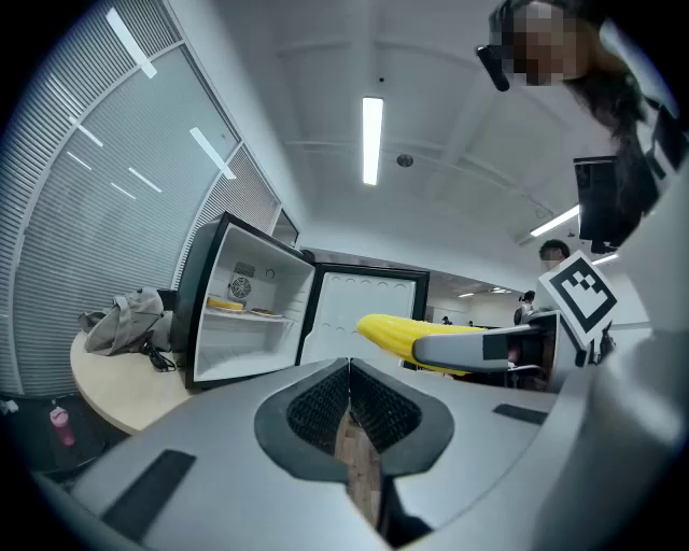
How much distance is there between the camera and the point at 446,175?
2.044 m

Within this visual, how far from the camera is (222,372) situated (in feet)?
1.183

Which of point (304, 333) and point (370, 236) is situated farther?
point (370, 236)

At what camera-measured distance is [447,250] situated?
8.805 ft

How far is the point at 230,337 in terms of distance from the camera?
54.5cm

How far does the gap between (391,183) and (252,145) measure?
2160 millimetres

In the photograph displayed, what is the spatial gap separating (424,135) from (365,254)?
2021 millimetres

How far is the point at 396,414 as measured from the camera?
0.202ft

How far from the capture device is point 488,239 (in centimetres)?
258.3

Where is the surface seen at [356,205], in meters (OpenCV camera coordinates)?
(0.233, -1.429, 3.106)

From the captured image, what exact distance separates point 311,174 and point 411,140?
5.702 feet

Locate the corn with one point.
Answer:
[409,338]

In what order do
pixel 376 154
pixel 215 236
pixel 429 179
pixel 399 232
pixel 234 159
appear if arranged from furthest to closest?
pixel 399 232 > pixel 429 179 > pixel 376 154 > pixel 234 159 > pixel 215 236

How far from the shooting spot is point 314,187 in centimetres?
293.1

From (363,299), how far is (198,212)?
5.190 feet

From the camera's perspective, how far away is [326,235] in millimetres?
3125

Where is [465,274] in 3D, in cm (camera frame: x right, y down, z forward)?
(220.9, -1.9, 259.3)

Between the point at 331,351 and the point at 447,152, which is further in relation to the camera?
the point at 447,152
